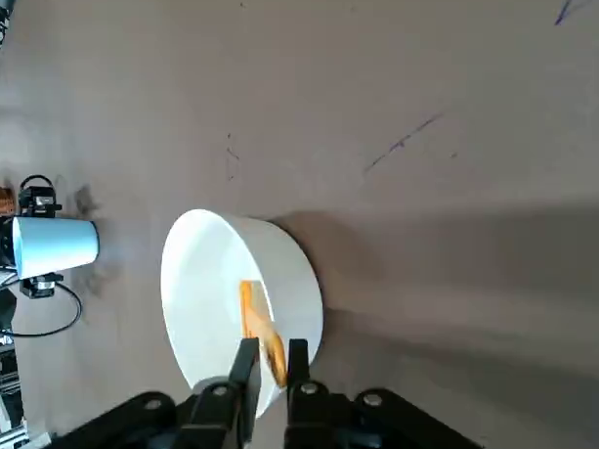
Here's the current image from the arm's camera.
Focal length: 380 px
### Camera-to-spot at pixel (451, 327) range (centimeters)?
Along the camera's viewing axis, the spot at pixel (451, 327) is 15.8 centimeters out.

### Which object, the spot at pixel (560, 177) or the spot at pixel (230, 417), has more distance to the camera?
Between the spot at pixel (560, 177) and the spot at pixel (230, 417), the one lying at greater depth is the spot at pixel (560, 177).

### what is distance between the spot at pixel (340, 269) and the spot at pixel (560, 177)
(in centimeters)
Taking depth into account, the spot at pixel (340, 269) and the spot at pixel (560, 177) are 10.6 centimeters apart.

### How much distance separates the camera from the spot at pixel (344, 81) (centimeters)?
The spot at pixel (344, 81) sits 18.6 centimeters from the camera.

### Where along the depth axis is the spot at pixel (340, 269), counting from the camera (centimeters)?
As far as I can tell, the spot at pixel (340, 269) is 19.9 centimeters from the camera.

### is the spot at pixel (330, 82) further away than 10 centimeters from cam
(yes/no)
Yes.

